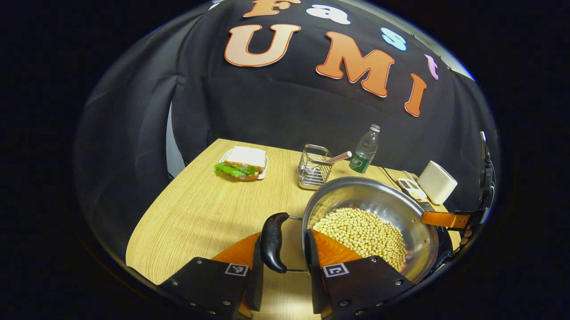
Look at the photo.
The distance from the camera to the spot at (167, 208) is 20 cm.
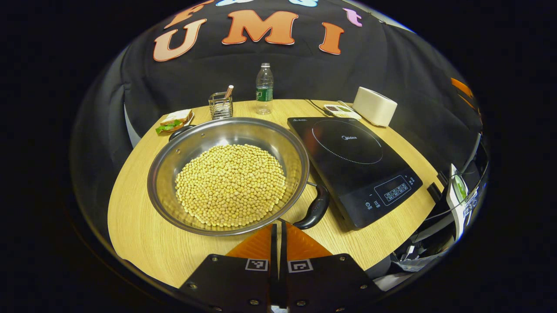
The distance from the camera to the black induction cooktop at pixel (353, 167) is 25 cm.
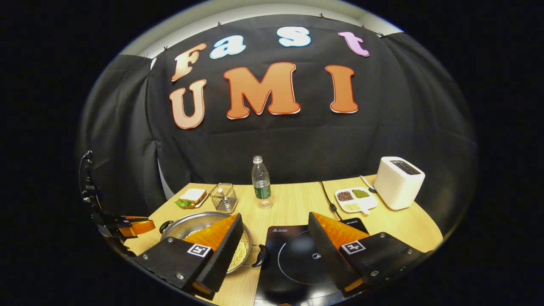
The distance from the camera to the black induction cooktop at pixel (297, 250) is 25 cm.
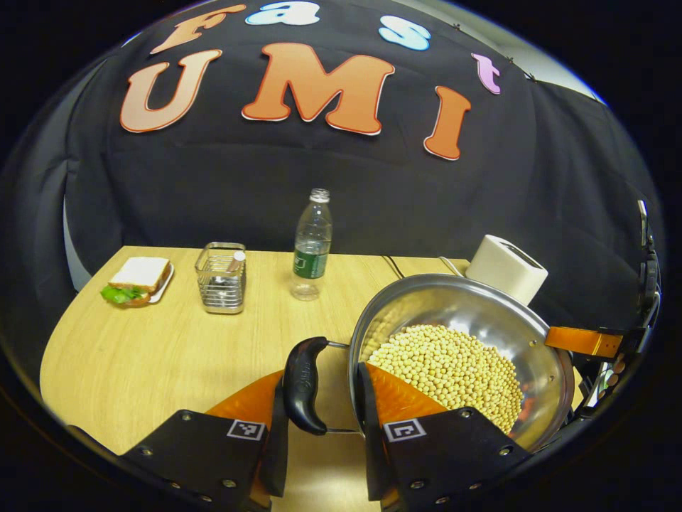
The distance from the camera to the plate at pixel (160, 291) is 33 cm.
